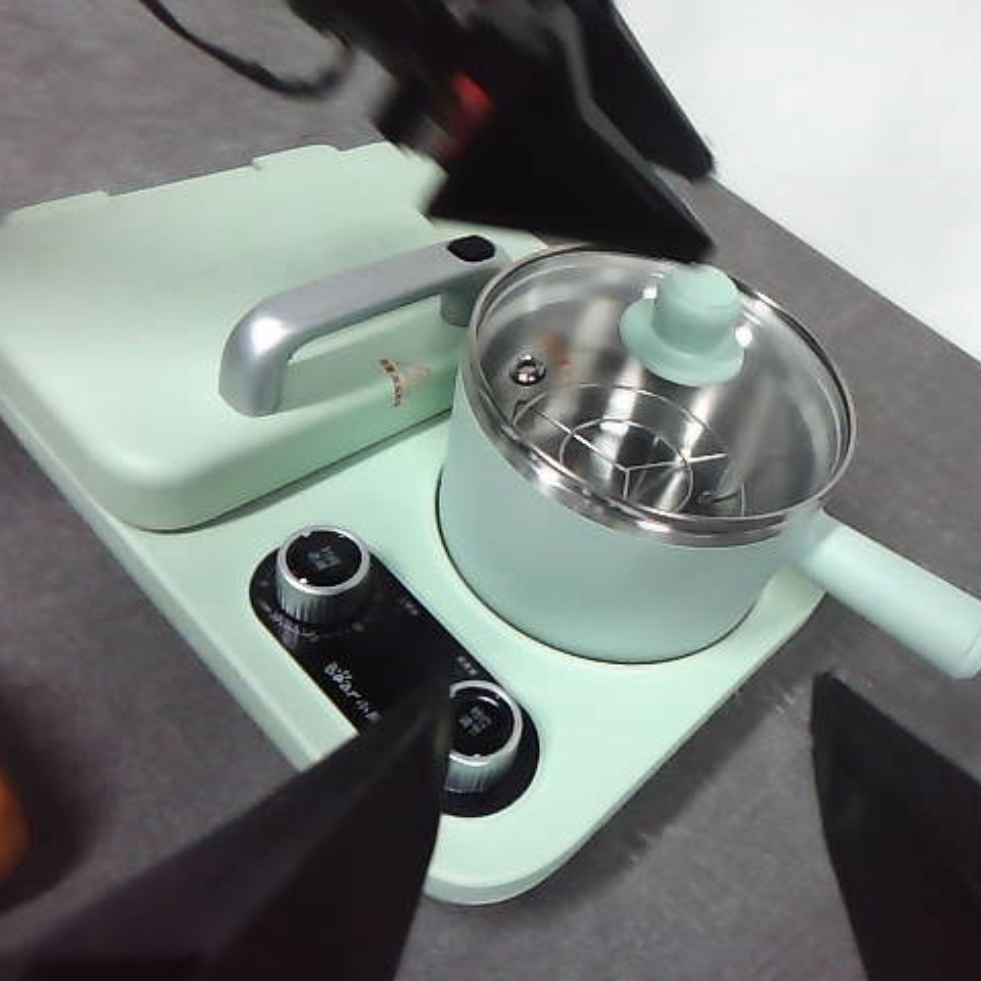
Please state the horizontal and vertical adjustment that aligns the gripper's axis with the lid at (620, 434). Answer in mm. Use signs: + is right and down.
-4, 54
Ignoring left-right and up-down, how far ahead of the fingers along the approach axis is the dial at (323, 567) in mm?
202
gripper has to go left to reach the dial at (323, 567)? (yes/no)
yes
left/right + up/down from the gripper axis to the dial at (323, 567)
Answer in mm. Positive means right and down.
-113, 78
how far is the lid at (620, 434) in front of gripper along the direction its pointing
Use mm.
285
